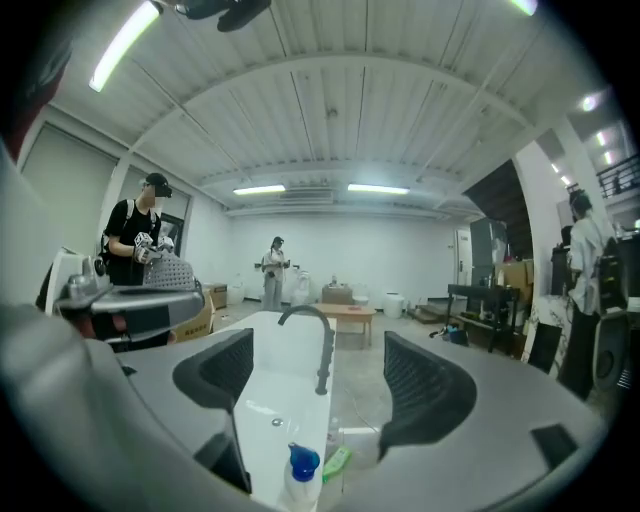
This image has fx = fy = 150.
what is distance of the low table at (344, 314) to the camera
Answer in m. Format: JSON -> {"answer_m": 1.90}
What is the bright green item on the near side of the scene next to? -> The bottle with the blue top
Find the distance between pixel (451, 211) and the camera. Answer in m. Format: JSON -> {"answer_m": 2.94}
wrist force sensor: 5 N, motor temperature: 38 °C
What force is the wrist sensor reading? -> The wrist force sensor reads 5 N.
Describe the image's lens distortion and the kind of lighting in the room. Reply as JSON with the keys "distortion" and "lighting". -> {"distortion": "strong fisheye", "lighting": "bright ceiling lights"}
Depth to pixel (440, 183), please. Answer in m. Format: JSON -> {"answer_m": 2.31}
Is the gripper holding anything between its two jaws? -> No, the jaws are open and nothing is gripped between them.
